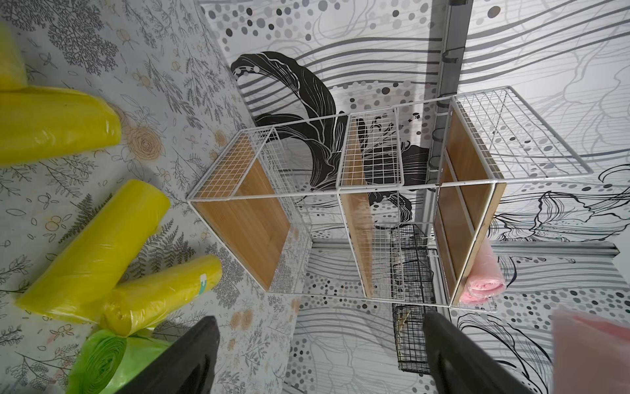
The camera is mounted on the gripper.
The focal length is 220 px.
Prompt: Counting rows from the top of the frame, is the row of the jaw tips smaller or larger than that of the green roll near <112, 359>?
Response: smaller

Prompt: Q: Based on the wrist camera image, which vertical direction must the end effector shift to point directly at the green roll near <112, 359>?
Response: down

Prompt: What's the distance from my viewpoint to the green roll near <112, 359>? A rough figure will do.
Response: approximately 9 inches

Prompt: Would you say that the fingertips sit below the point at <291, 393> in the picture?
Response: no

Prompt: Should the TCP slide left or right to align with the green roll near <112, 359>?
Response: left

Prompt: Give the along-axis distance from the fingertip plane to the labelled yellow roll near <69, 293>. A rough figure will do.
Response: approximately 3 inches

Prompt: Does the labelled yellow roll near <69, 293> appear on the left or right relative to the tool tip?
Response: left

